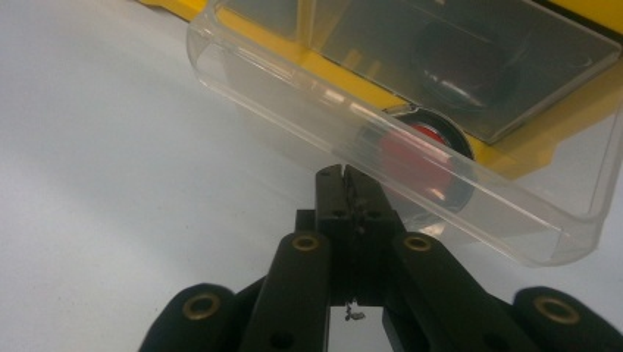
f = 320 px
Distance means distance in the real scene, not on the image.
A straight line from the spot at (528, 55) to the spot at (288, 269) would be 116 mm long.
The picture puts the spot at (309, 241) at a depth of 76 mm.
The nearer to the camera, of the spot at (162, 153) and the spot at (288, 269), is the spot at (288, 269).
